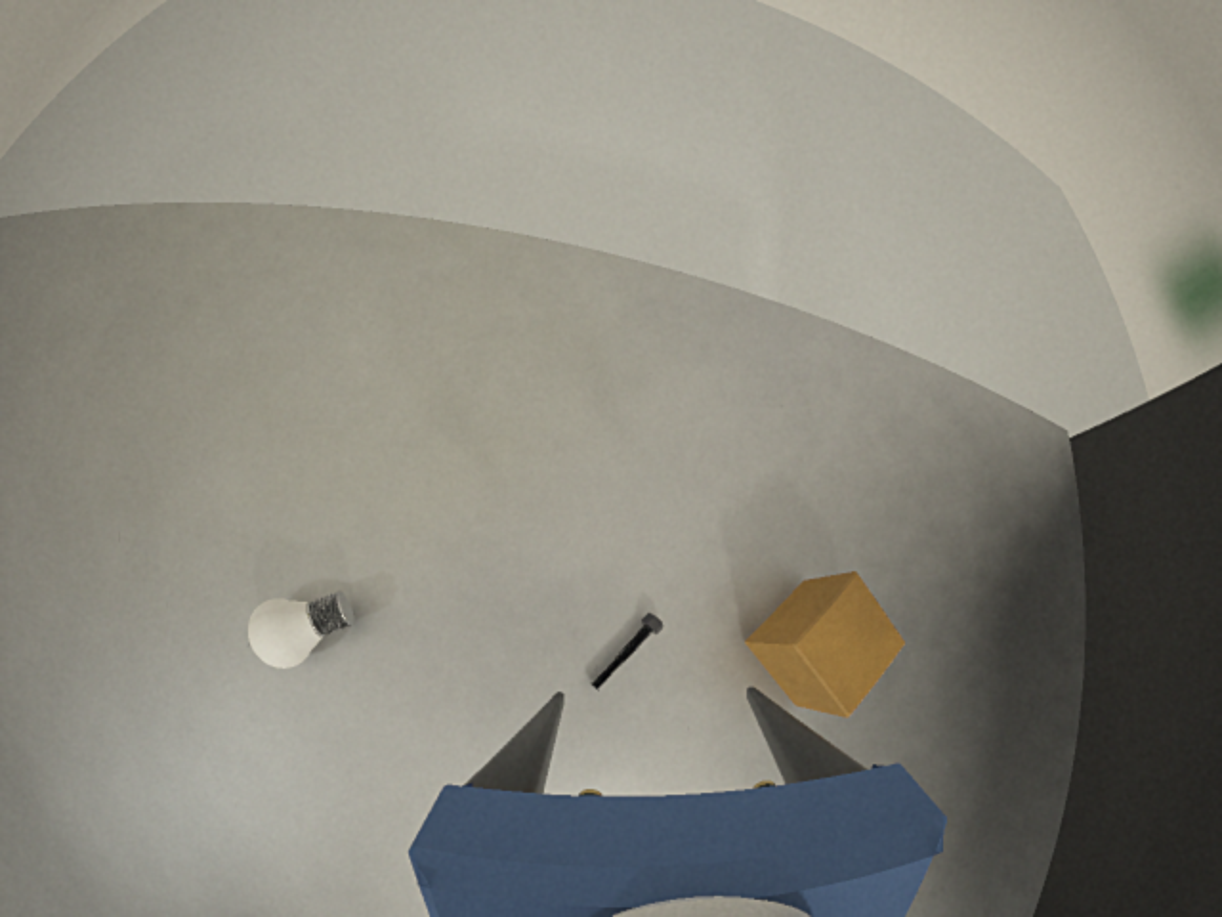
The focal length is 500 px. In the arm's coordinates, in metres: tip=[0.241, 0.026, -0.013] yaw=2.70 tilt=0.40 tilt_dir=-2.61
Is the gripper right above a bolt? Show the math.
Bolt: pixel (648, 627)
Where the gripper would land: (611, 672)
Gap right in the image ≈ 0.016 m
Gap up in the image ≈ 0.023 m
Image right, in the arm's axes = (cos(yaw), sin(yaw)) = (cos(2.70), sin(2.70)) = (-0.904, 0.427)
Image up, in the arm's axes = (-sin(yaw), cos(yaw)) = (-0.427, -0.904)
Move = gap right × image right + gap up × image up = 0.016 × (-0.904, 0.427) + 0.023 × (-0.427, -0.904) = (-0.024, -0.014) m
Target = tip + move = (0.241, 0.026) + (-0.024, -0.014) = (0.217, 0.012) m
Length of the move = √((-0.024)² + (-0.014)²) = 0.028 m
Lined up (within 0.02 m)? 0.028 ≥ 0.02, so no
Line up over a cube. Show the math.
Cube: pixel (827, 644)
Where the gripper would land: (611, 672)
Gap right in the image ≈ 0.089 m
Gap up in the image ≈ 0.011 m
Image right, in the arm's axes = (cos(yaw), sin(yaw)) = (cos(2.70), sin(2.70)) = (-0.904, 0.427)
Image up, in the arm's axes = (-sin(yaw), cos(yaw)) = (-0.427, -0.904)
Move = gap right × image right + gap up × image up = 0.089 × (-0.904, 0.427) + 0.011 × (-0.427, -0.904) = (-0.085, 0.028) m
Target = tip + move = (0.241, 0.026) + (-0.085, 0.028) = (0.156, 0.054) m
Length of the move = √((-0.085)² + 0.028²) = 0.089 m
Lined up before the move (within 0.02 m)? 0.089 ≥ 0.02, so no
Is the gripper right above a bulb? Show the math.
Bulb: pixel (294, 627)
Where the gripper would land: (611, 672)
Gap right in the image ≈ -0.145 m
Gap up in the image ≈ 0.014 m
Image right, in the arm's axes = (cos(yaw), sin(yaw)) = (cos(2.70), sin(2.70)) = (-0.904, 0.427)
Image up, in the arm's axes = (-sin(yaw), cos(yaw)) = (-0.427, -0.904)
Move = gap right × image right + gap up × image up = -0.145 × (-0.904, 0.427) + 0.014 × (-0.427, -0.904) = (0.125, -0.075) m
Target = tip + move = (0.241, 0.026) + (0.125, -0.075) = (0.366, -0.049) m
Length of the move = √(0.125² + (-0.075)²) = 0.146 m
Lined up (within 0.02 m)? 0.146 ≥ 0.02, so no
